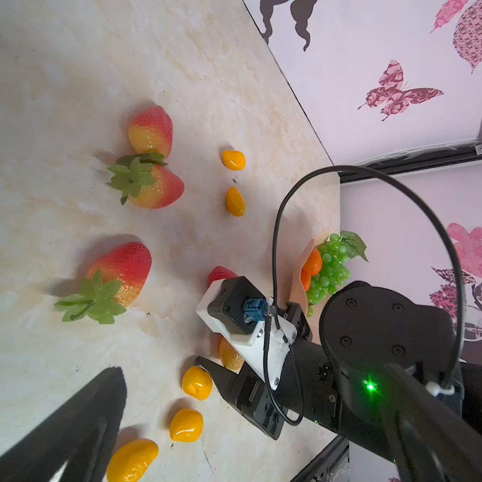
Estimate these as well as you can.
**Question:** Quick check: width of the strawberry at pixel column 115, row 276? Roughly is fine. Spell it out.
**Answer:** thirty-seven millimetres

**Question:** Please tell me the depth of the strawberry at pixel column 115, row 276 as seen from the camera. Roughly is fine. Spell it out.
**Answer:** one hundred ninety-two millimetres

